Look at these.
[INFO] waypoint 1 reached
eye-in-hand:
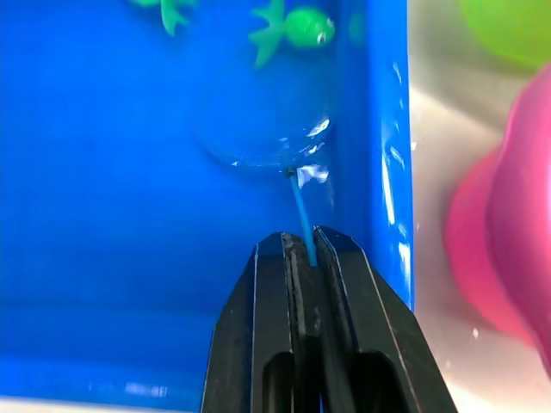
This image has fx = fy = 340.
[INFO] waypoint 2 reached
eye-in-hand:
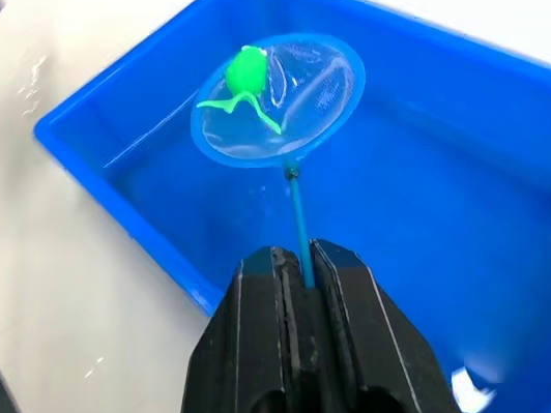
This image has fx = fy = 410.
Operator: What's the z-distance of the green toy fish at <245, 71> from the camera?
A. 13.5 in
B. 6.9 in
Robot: B.
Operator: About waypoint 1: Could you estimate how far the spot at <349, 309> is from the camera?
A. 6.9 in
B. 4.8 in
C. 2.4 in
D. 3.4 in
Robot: C.
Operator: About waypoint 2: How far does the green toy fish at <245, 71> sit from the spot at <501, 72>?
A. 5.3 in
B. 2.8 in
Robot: A.
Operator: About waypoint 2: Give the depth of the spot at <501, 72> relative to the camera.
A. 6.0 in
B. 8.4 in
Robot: B.
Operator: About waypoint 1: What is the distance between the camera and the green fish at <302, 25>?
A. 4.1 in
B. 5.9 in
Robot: B.
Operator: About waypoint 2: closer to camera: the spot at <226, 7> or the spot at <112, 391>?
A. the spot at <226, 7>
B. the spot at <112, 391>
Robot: B.
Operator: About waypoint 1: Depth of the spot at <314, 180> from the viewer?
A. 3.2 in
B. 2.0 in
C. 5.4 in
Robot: C.
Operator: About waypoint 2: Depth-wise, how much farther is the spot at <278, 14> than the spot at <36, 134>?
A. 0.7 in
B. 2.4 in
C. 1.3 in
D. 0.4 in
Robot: B.
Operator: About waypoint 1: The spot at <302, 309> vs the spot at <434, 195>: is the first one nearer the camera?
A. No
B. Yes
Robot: B.
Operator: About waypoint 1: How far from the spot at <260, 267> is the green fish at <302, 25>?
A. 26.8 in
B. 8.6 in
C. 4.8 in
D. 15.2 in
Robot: C.
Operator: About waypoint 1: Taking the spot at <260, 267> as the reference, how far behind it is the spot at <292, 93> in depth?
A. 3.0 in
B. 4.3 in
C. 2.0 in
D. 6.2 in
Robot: A.
